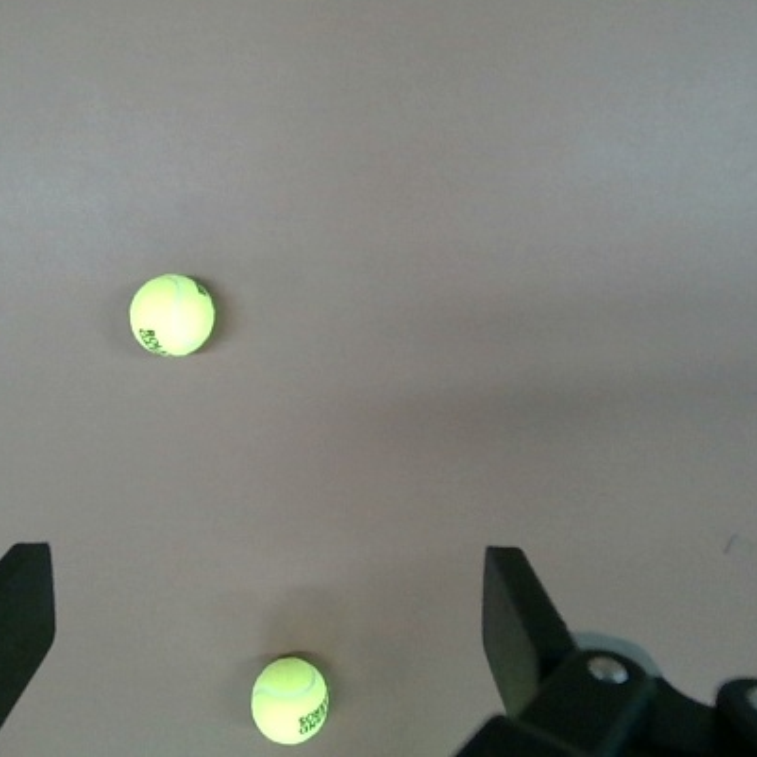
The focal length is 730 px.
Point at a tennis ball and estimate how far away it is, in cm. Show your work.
Pixel: (289, 689)
Edges: (252, 701), (327, 701)
Size in pixels = 327 - 252 = 75 px
Physical size: about 6.6 cm
Depth = focal length * physical size / size in pixels = 730 * 6.6 / 75 = 64.2 cm
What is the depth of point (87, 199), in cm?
63.1
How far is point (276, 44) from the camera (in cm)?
62.0
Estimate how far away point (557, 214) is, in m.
0.638
